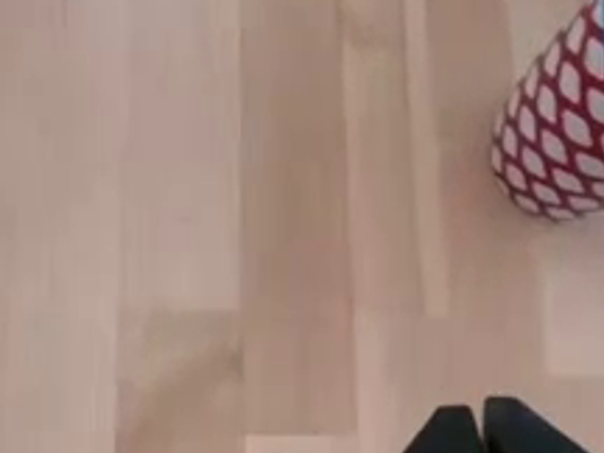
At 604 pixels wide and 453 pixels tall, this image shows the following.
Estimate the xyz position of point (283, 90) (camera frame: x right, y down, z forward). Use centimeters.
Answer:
(-0.7, -5.8, 40.3)

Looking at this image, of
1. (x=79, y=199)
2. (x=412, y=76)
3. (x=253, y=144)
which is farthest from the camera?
(x=412, y=76)

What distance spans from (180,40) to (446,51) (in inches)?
5.13

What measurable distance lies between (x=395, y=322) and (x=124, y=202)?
11.9 centimetres

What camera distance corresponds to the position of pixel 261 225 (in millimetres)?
373

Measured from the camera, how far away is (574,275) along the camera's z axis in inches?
16.53

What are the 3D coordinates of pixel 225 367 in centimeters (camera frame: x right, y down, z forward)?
(-2.8, 5.3, 34.4)

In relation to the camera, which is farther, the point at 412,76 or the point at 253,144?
the point at 412,76

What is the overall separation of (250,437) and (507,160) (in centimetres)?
17.2

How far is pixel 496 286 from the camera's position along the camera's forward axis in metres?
0.402

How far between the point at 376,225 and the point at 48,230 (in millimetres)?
134

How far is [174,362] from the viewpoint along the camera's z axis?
13.33 inches

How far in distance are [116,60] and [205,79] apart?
0.037 meters

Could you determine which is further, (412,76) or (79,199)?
(412,76)

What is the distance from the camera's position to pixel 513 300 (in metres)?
0.402

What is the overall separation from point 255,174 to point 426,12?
0.437ft

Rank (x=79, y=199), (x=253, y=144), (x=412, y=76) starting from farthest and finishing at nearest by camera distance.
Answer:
1. (x=412, y=76)
2. (x=253, y=144)
3. (x=79, y=199)

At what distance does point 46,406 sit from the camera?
31.7 centimetres

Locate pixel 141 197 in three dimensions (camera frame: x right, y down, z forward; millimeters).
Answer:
(-61, -11, 360)

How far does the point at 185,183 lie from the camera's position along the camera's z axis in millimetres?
369

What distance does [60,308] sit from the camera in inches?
13.06

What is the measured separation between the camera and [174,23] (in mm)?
397
